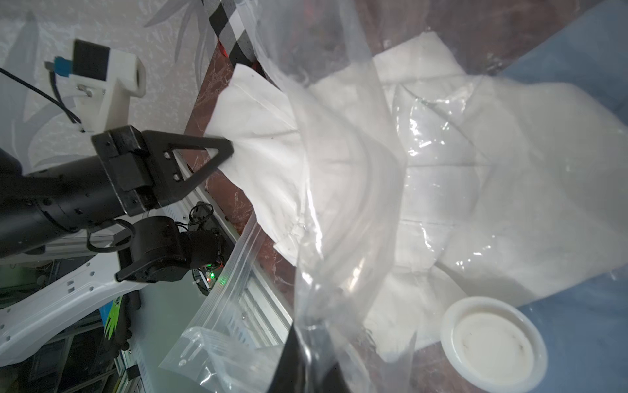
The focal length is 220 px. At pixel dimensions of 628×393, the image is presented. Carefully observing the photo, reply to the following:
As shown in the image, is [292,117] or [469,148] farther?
[292,117]

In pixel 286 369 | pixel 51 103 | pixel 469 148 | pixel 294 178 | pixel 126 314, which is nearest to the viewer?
pixel 286 369

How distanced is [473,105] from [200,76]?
0.590 m

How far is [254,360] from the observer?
1.193ft

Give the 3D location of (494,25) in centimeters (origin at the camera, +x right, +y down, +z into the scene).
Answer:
(18.0, -15.5, 21.3)

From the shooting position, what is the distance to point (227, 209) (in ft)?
1.403

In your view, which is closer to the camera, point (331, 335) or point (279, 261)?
point (331, 335)

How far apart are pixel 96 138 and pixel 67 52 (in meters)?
0.397

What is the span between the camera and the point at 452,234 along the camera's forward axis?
175 mm

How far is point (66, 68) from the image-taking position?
0.586 ft

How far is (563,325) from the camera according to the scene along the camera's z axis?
0.158 metres

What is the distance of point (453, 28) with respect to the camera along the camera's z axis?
23.1cm

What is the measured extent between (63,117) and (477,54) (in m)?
0.685

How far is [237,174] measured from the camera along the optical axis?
253 millimetres

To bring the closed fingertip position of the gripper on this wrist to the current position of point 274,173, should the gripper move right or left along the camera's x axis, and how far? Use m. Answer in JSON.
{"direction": "left", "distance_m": 0.037}

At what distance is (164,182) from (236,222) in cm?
21.4

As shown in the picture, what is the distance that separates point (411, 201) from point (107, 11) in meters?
0.593

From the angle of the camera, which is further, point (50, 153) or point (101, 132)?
point (50, 153)

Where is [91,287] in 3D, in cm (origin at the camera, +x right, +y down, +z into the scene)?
(-28.3, 10.9, 28.6)

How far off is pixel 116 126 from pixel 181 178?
0.065 metres

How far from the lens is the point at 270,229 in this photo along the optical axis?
237mm

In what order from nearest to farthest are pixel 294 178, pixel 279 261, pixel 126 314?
pixel 294 178
pixel 279 261
pixel 126 314

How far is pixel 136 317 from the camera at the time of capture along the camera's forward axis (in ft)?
2.034

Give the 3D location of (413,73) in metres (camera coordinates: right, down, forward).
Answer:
(0.100, -0.110, 0.209)

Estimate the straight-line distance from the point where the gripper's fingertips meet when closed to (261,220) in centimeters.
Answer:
15.7

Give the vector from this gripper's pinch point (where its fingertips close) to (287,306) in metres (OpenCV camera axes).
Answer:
(-0.032, 0.102, 0.236)

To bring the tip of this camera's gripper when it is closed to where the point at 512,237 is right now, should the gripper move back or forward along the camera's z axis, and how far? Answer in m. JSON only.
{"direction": "forward", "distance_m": 0.059}
